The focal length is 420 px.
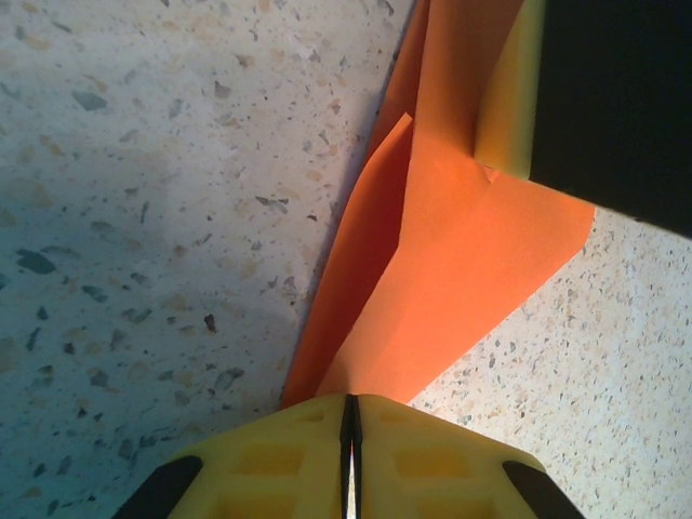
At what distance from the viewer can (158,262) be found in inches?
2.90

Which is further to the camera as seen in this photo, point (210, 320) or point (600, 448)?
point (600, 448)

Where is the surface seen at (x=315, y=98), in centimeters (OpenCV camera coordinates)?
(-0.6, -3.3, 8.6)

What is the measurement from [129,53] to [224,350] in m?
0.05

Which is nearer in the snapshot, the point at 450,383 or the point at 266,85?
the point at 266,85

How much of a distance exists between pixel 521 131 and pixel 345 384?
0.07 meters

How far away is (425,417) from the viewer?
0.08m

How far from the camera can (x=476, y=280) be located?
11.7 centimetres

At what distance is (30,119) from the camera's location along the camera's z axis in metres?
0.06

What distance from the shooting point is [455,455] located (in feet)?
0.22

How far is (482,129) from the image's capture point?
0.10m

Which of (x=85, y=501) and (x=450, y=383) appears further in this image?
(x=450, y=383)

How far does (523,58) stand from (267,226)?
0.06 meters

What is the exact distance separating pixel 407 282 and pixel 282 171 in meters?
0.04

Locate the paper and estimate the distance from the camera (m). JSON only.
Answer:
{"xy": [454, 249], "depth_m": 0.111}

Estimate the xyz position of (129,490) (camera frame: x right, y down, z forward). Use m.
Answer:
(-0.039, 0.042, 0.075)

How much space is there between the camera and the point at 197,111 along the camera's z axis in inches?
2.92

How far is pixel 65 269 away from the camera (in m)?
0.07
